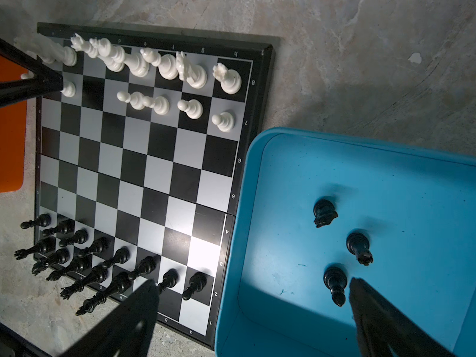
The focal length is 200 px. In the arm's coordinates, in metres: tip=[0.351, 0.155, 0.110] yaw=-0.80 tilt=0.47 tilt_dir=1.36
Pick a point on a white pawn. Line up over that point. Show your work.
White pawn: at (192, 107)
Where the gripper would land: (279, 224)
Error right in the picture ≈ -0.073 m
Error up in the picture ≈ 0.100 m
Picture right, in the arm's axes = (cos(yaw), sin(yaw)) = (cos(-0.80), sin(-0.80)) = (0.697, -0.717)
Picture up, in the arm's axes = (-sin(yaw), cos(yaw)) = (0.717, 0.697)
Move = error right × picture right + error up × picture up = -0.073 × (0.697, -0.717) + 0.100 × (0.717, 0.697) = (0.021, 0.122) m
Goal = tip + move = (0.351, 0.155) + (0.021, 0.122) = (0.372, 0.277) m
Distance to move = √(0.021² + 0.122²) = 0.124 m
Lined up to begin with (within 0.02 m)? 0.124 ≥ 0.02, so no
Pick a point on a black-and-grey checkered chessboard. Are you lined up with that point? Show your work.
Black-and-grey checkered chessboard: at (140, 174)
Where the gripper would land: (279, 224)
Error right in the picture ≈ -0.144 m
Error up in the picture ≈ 0.042 m
Picture right, in the arm's axes = (cos(yaw), sin(yaw)) = (cos(-0.80), sin(-0.80)) = (0.697, -0.717)
Picture up, in the arm's axes = (-sin(yaw), cos(yaw)) = (0.717, 0.697)
Move = error right × picture right + error up × picture up = -0.144 × (0.697, -0.717) + 0.042 × (0.717, 0.697) = (-0.070, 0.133) m
Goal = tip + move = (0.351, 0.155) + (-0.070, 0.133) = (0.281, 0.288) m
Distance to move = √((-0.070)² + 0.133²) = 0.150 m
Lined up (within 0.02 m)? 0.150 ≥ 0.02, so no
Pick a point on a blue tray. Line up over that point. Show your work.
Blue tray: at (439, 208)
Where the gripper would land: (279, 224)
Error right in the picture ≈ 0.125 m
Error up in the picture ≈ 0.022 m
Picture right, in the arm's axes = (cos(yaw), sin(yaw)) = (cos(-0.80), sin(-0.80)) = (0.697, -0.717)
Picture up, in the arm's axes = (-sin(yaw), cos(yaw)) = (0.717, 0.697)
Move = error right × picture right + error up × picture up = 0.125 × (0.697, -0.717) + 0.022 × (0.717, 0.697) = (0.103, -0.074) m
Goal = tip + move = (0.351, 0.155) + (0.103, -0.074) = (0.454, 0.081) m
Distance to move = √(0.103² + (-0.074)²) = 0.127 m
Lined up to begin with (within 0.02 m)? 0.127 ≥ 0.02, so no
